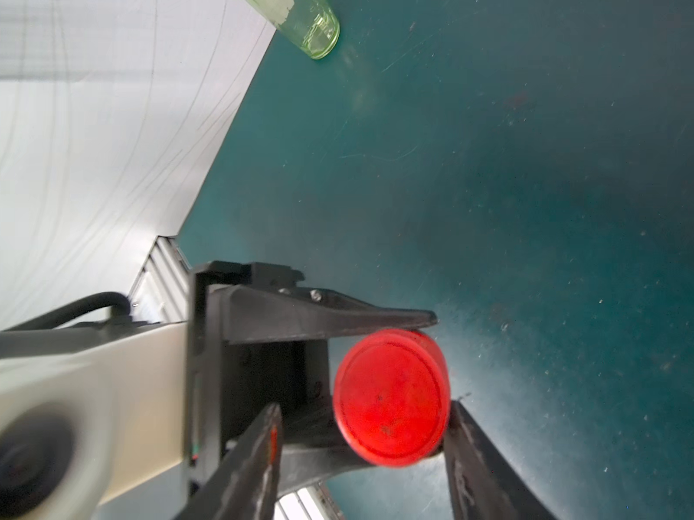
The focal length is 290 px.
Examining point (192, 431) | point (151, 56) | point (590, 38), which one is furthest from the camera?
point (151, 56)

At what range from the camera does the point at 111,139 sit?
17.16 inches

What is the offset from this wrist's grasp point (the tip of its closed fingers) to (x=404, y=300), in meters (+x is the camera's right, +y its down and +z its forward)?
(0.059, -0.009, 0.211)

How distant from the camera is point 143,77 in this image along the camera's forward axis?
419mm

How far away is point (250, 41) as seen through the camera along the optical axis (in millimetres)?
472

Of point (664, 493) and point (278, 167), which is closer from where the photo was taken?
point (664, 493)

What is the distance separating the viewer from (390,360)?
0.083 meters

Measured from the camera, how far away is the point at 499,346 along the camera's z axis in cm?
25.6

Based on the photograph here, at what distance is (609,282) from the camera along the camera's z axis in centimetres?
22.1

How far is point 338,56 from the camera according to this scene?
400 millimetres

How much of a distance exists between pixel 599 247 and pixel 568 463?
6.22 inches

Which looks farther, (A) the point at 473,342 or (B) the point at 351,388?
(A) the point at 473,342

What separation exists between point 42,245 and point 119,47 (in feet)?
1.000

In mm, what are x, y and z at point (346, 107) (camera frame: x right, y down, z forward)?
(0, -187, 381)

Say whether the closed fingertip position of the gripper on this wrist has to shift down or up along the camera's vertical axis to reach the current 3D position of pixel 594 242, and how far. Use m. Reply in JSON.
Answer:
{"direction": "up", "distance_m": 0.062}

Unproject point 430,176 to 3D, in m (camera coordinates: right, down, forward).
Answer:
(0.090, -0.084, 0.308)

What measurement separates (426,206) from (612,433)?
0.742 feet

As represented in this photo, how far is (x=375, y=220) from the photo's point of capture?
1.106 ft

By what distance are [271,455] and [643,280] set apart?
27.5 cm

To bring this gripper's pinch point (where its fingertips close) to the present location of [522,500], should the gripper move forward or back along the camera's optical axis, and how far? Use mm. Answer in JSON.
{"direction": "back", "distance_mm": 36}

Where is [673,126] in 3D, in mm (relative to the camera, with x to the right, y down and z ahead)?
(248, -94, 212)

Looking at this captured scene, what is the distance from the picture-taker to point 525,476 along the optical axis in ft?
0.771

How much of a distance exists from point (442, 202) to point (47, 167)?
527 mm

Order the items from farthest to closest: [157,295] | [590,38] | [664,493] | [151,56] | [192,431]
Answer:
[157,295]
[151,56]
[590,38]
[664,493]
[192,431]

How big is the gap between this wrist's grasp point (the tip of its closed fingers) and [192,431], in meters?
0.071

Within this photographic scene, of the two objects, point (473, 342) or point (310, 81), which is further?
point (310, 81)

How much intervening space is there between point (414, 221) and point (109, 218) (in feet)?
1.662
